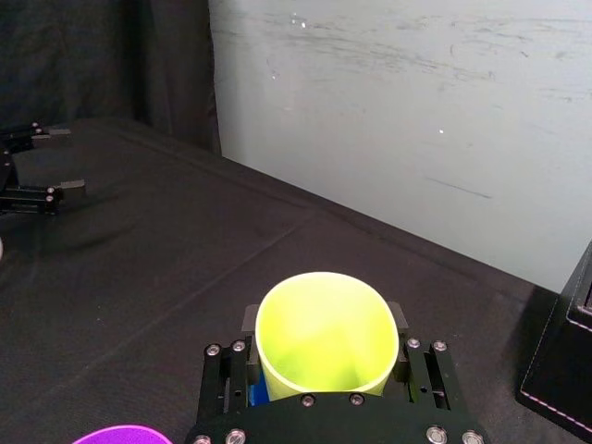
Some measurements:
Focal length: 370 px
Operator: So which is further, the spot at (207,218) or the smooth tapered yellow-green plastic cup at (326,333)?
Robot: spot at (207,218)
Operator: what is distance of the spot at (157,68) to the camera
Answer in meters. Number only.
Robot: 0.812
Operator: For this image, determine the depth of the spot at (179,68). Answer in meters. Number only.
Robot: 0.800
Operator: I'd like the distance from the camera to the spot at (154,109). Answer in meters. Number only.
Robot: 0.854
Operator: Camera-to-spot at (359,189) range? Answer in meters. Number only.
Robot: 0.782
